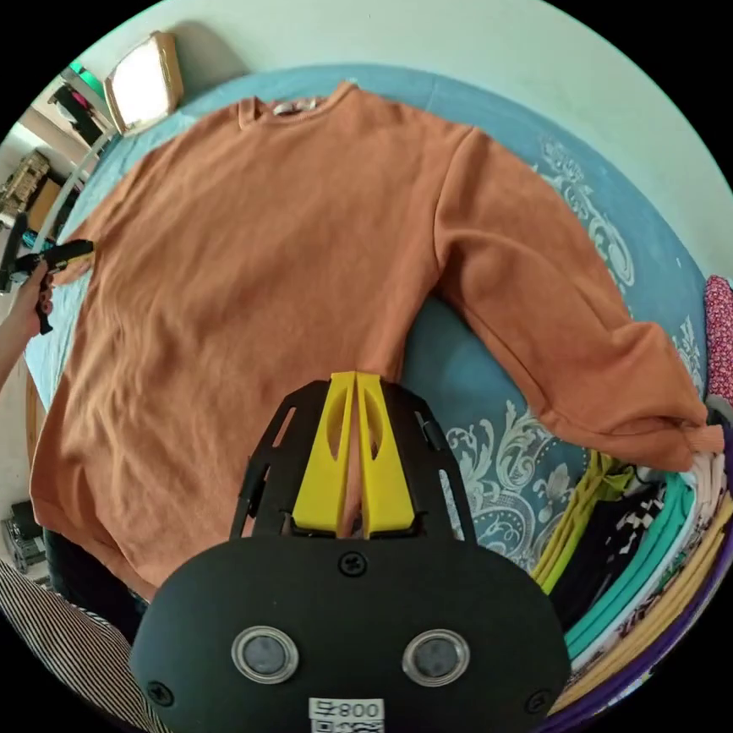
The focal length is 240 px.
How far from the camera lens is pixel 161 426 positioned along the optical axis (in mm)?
176

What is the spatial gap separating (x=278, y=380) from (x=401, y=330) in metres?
0.104

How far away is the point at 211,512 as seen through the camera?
16.5 centimetres

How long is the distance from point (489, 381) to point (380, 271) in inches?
4.91

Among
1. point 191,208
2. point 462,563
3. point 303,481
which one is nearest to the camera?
point 462,563

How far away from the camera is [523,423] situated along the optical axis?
17.2 centimetres

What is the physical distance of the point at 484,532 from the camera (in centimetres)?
16.2

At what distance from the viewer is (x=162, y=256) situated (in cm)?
19.0

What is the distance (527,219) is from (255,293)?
0.265 meters

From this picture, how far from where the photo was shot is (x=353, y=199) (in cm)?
18.6

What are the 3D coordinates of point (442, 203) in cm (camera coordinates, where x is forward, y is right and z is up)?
(16.9, 6.6, 13.8)

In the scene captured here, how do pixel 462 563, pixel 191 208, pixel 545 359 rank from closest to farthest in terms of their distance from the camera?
pixel 462 563 < pixel 545 359 < pixel 191 208

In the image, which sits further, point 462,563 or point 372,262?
point 372,262

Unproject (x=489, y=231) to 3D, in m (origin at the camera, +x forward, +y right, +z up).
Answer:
(0.176, 0.110, 0.120)

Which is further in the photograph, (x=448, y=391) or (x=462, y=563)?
(x=448, y=391)

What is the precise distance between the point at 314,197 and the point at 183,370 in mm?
207

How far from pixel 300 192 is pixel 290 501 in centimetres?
25.7

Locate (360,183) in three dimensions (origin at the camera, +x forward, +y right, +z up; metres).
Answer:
(0.186, -0.003, 0.174)

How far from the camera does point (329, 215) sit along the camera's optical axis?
18.9 cm

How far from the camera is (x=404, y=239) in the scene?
0.180 meters

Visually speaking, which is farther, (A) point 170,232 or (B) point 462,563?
(A) point 170,232

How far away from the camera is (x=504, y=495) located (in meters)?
0.166

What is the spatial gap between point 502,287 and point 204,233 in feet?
0.963
